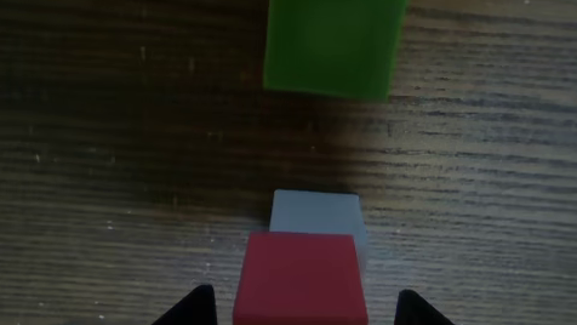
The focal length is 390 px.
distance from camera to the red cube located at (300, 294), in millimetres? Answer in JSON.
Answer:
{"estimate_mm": 77}
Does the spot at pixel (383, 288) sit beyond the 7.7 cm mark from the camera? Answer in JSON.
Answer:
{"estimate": true}
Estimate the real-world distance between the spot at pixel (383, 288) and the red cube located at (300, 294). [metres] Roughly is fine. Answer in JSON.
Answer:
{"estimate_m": 0.07}
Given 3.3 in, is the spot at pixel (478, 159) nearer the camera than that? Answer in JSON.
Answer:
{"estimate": false}
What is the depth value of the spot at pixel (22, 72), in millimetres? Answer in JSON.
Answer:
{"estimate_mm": 107}
